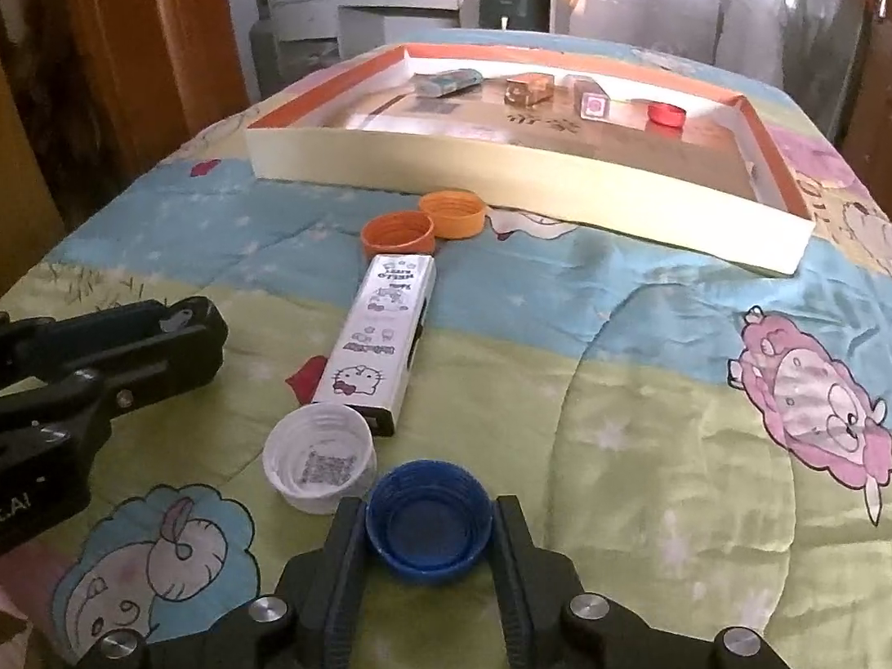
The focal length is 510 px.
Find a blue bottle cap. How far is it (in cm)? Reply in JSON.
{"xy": [430, 530], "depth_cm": 11.5}
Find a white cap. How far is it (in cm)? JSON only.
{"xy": [320, 458], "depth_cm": 13.9}
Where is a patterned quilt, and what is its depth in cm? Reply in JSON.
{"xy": [647, 395], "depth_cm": 15.2}
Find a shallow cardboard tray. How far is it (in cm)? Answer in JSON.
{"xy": [524, 179], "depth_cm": 21.4}
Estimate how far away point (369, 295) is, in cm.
17.5
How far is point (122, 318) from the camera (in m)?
0.15
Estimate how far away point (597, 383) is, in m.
0.16
